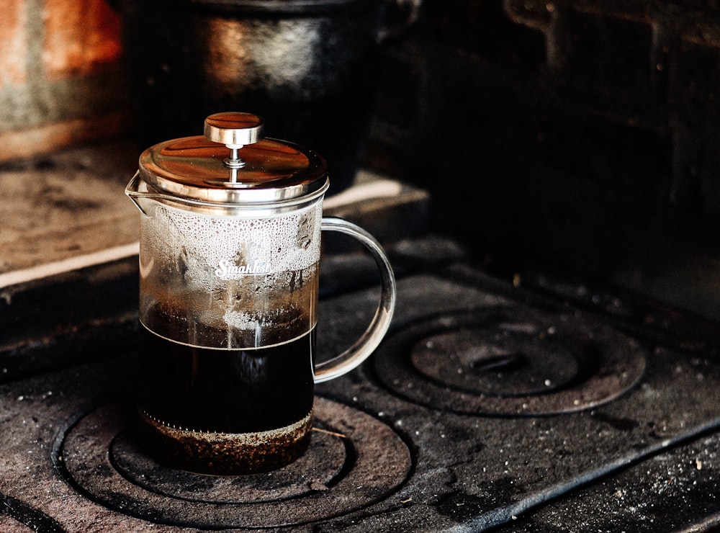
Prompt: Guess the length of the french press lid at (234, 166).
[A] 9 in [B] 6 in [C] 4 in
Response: C

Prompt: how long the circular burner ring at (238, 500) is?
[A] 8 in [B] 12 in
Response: A

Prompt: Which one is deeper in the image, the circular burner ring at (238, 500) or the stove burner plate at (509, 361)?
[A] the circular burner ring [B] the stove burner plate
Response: B

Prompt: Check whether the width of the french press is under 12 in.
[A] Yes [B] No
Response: A

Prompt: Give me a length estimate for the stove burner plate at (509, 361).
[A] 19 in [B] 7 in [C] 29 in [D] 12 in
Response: B

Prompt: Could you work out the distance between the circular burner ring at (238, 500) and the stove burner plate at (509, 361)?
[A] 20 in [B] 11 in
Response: B

